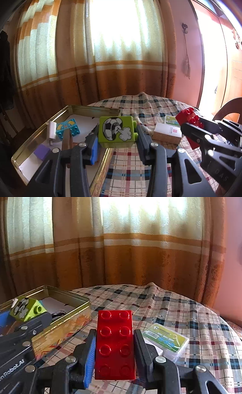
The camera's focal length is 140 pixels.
distance from pixel x=113, y=272 to the red studded brick at x=115, y=344	66.6 cm
the red studded brick at x=115, y=344 distance from viewpoint	10.3 cm
more remote of pixel x=51, y=298 and the checked tablecloth at x=191, y=314	pixel x=51, y=298
distance from pixel x=165, y=256 to the checked tablecloth at x=191, y=314	37.7 cm
pixel x=178, y=227 to pixel x=51, y=298 dist	65.4 cm
viewer distance to pixel x=55, y=327	21.7 cm
